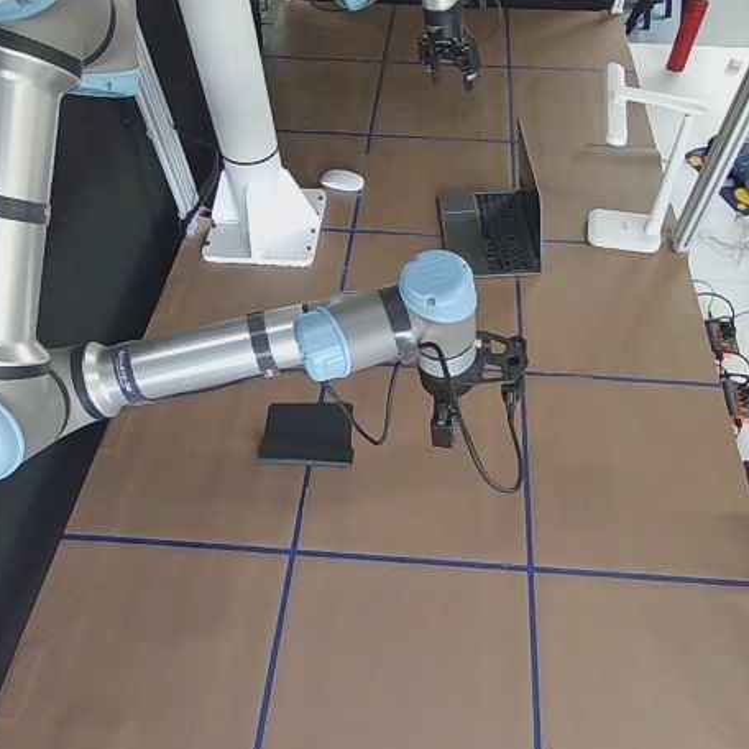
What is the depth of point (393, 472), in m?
1.110
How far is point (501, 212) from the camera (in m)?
1.517
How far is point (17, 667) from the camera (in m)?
0.921
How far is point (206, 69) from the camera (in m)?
1.127
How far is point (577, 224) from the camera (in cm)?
150.0
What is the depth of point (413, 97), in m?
1.824
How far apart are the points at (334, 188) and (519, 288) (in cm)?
56.2
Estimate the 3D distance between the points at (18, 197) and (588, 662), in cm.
94.5
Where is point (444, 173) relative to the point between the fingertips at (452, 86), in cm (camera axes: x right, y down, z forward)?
-0.2, 10.2, 26.7
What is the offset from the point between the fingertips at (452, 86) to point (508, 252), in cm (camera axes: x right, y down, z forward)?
13.7, 35.4, 7.6
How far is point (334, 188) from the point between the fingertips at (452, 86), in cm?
39.1
